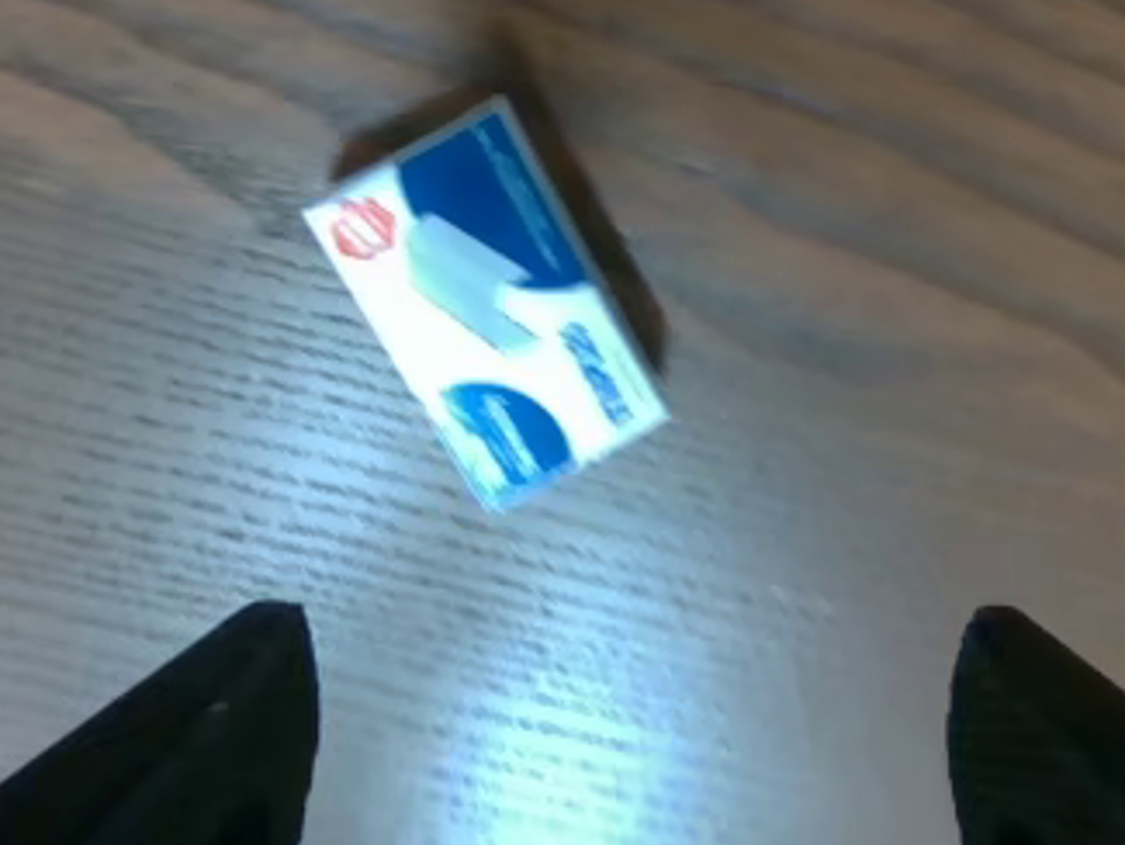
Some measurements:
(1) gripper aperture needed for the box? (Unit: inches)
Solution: ~1.2 in
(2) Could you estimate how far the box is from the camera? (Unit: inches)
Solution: ~6.1 in
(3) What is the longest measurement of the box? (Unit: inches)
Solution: ~2.0 in
